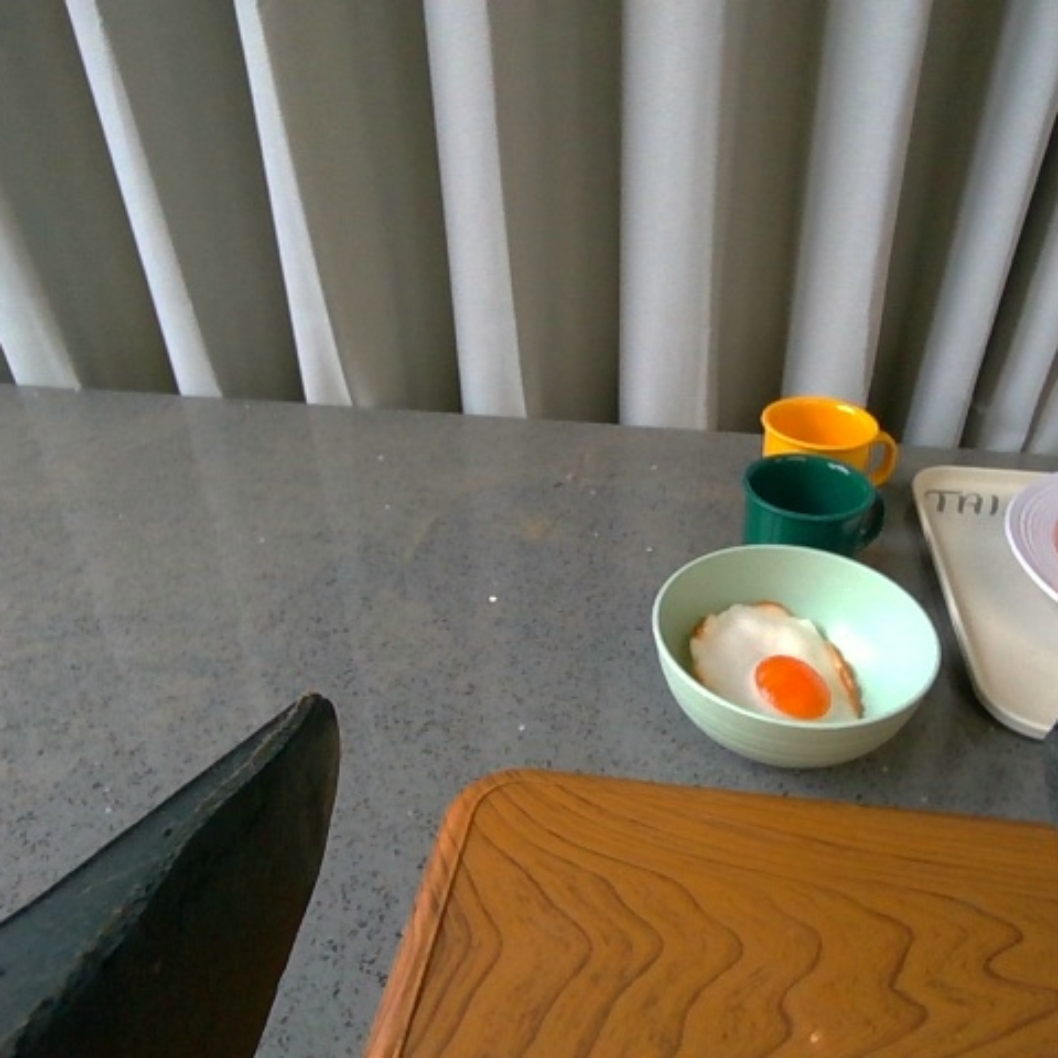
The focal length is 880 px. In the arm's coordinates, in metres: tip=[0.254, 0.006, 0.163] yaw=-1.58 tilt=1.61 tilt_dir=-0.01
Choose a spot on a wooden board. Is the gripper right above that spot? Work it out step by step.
Wooden board: at (598, 915)
Going straight down, the gripper lands: below the picture
Gap right in the picture ≈ -0.005 m
Gap up in the picture ≈ 0.143 m
Picture right, in the arm's axes = (cos(yaw), sin(yaw)) = (cos(-1.58), sin(-1.58)) = (-0.009, -1.000)
Picture up, in the arm's axes = (-sin(yaw), cos(yaw)) = (1.000, -0.009)
Move = gap right × picture right + gap up × picture up = -0.005 × (-0.009, -1.000) + 0.143 × (1.000, -0.009) = (0.143, 0.004) m
Goal = tip + move = (0.254, 0.006) + (0.143, 0.004) = (0.397, 0.010) m
Distance to move = √(0.143² + 0.004²) = 0.143 m
Lined up (within 0.02 m)? 0.143 ≥ 0.02, so no
